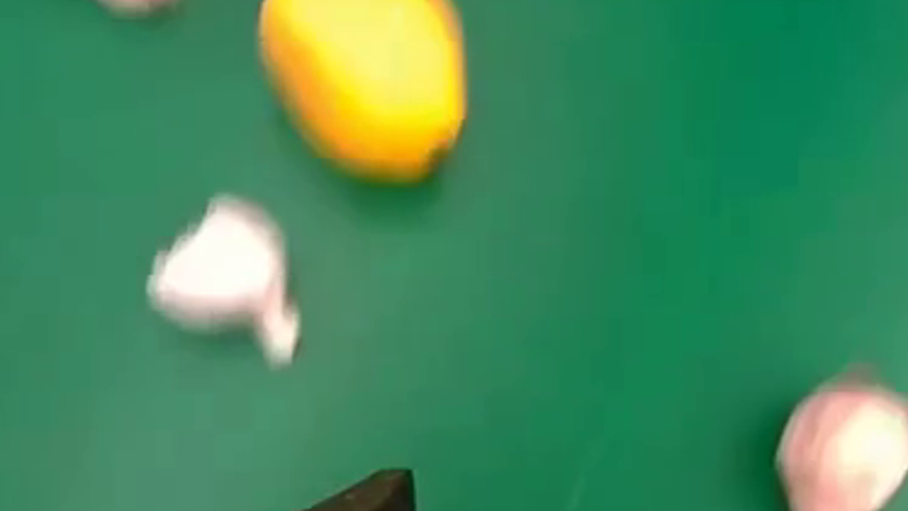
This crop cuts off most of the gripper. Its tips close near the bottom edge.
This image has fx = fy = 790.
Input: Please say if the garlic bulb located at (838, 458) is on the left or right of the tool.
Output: right
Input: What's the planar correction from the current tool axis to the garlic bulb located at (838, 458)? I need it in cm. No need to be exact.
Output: 7 to the right and 5 down
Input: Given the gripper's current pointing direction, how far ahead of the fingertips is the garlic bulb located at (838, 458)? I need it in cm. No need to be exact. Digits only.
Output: 12
